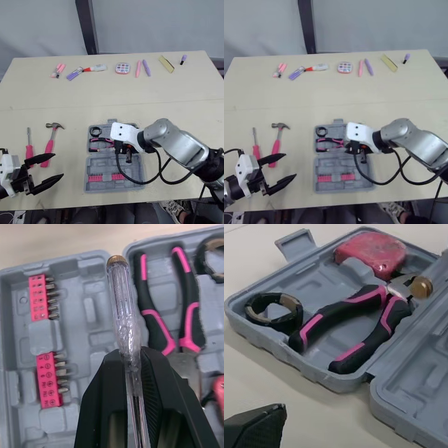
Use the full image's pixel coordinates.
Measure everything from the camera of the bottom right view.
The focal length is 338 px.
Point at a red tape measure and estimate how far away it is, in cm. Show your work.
Position in the image: (370, 250)
Opposite edges: (344, 242), (403, 264)
Size in pixels = sqrt((403 - 344)^2 + (264 - 242)^2) = 63 px
Actual size ≈ 6.1 cm
Depth = focal length * actual size / size in pixels = 338 * 6.1 / 63 = 32.7 cm
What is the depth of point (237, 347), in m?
0.236
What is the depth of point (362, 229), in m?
0.348
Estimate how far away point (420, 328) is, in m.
0.256
